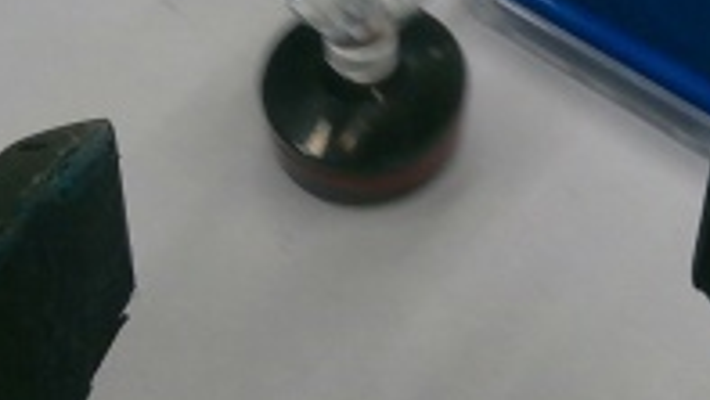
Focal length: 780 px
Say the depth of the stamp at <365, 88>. 18.7 cm
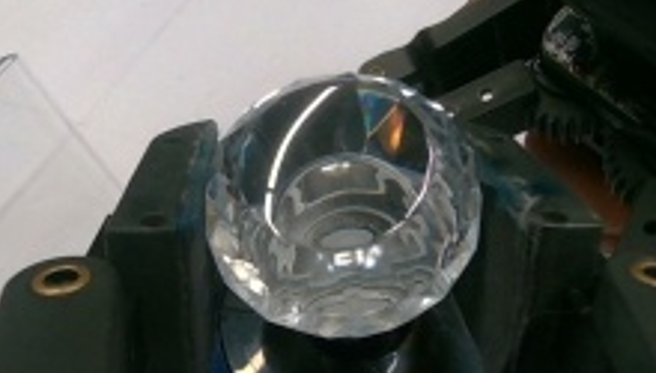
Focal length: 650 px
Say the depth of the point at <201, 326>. 8.6 cm
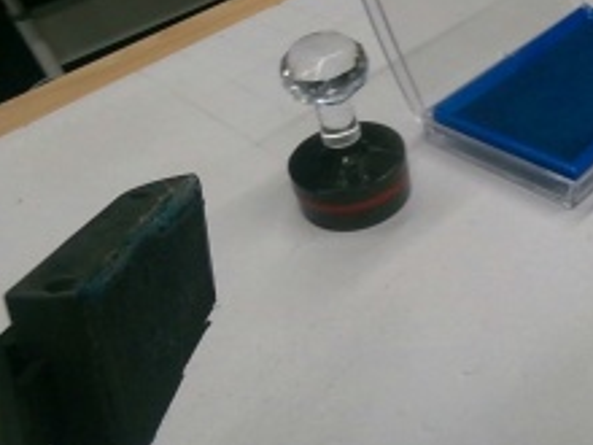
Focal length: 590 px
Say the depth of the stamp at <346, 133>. 24.3 cm
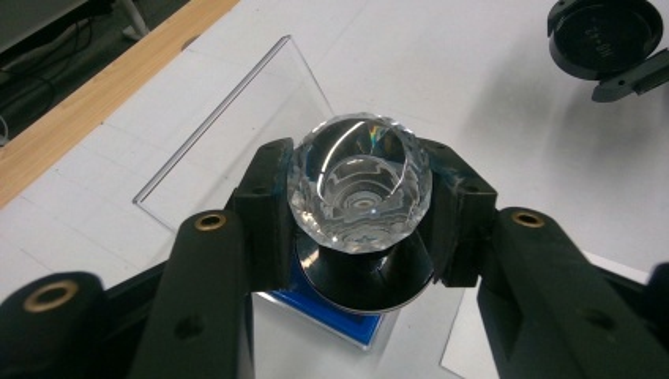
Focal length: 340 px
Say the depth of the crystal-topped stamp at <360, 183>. 10.2 cm
